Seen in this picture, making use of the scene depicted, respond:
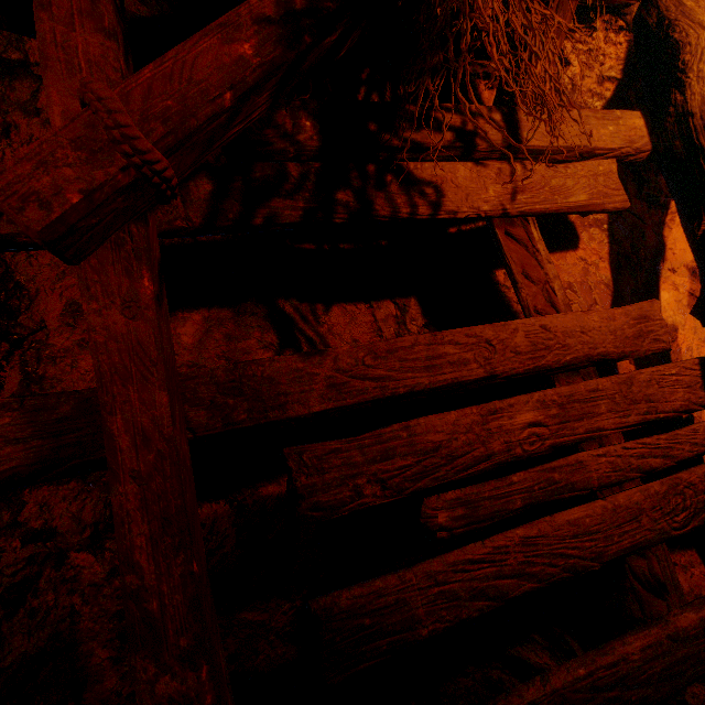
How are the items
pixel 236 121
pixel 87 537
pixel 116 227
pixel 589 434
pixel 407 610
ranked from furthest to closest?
pixel 589 434
pixel 87 537
pixel 407 610
pixel 236 121
pixel 116 227

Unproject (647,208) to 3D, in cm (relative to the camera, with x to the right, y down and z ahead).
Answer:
(170, -83, 203)

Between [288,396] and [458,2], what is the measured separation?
4.49 ft

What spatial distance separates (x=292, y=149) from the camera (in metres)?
1.31

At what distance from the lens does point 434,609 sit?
1.21m

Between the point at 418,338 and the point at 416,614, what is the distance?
3.12 feet

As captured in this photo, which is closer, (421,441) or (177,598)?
(177,598)

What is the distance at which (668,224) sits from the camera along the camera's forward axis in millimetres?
2082

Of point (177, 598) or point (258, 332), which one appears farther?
point (258, 332)

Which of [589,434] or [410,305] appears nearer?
[589,434]

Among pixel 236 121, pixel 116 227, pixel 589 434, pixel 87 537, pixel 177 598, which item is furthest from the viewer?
pixel 589 434

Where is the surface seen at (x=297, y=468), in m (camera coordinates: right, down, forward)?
(-0.18, 0.38, 1.17)

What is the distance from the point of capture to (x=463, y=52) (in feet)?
3.64

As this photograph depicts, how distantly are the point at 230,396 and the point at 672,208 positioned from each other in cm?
263

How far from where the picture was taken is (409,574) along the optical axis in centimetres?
122

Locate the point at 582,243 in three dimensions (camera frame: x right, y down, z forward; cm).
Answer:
(126, -59, 193)

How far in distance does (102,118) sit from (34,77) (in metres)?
1.33

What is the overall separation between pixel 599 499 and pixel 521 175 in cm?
143

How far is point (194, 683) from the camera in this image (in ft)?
2.75

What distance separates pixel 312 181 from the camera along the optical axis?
1.31 m

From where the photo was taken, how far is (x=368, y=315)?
1.80m

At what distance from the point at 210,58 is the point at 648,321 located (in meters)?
1.97

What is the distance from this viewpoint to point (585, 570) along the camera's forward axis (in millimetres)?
1388
